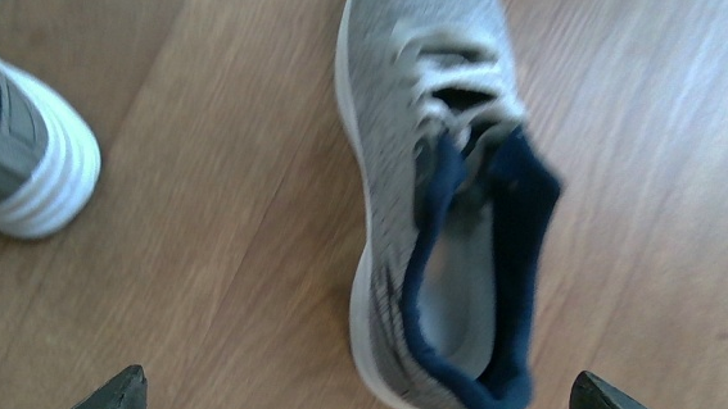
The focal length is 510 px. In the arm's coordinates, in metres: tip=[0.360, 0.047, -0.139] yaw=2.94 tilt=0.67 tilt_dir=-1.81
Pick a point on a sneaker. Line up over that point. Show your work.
Sneaker: at (461, 273)
Where the gripper would land: (319, 357)
Gap right in the picture ≈ 0.064 m
Gap up in the picture ≈ 0.042 m
Picture right, in the arm's axes = (cos(yaw), sin(yaw)) = (cos(2.94), sin(2.94)) = (-0.980, 0.200)
Picture up, in the arm's axes = (-sin(yaw), cos(yaw)) = (-0.200, -0.980)
Move = gap right · picture right + gap up · picture up = 0.064 · (-0.980, 0.200) + 0.042 · (-0.200, -0.980) = (-0.071, -0.028) m
New position = tip + move = (0.360, 0.047) + (-0.071, -0.028) = (0.289, 0.019) m
Distance to move = √((-0.071)² + (-0.028)²) = 0.076 m
Lined up before the move (within 0.02 m)? 0.076 ≥ 0.02, so no
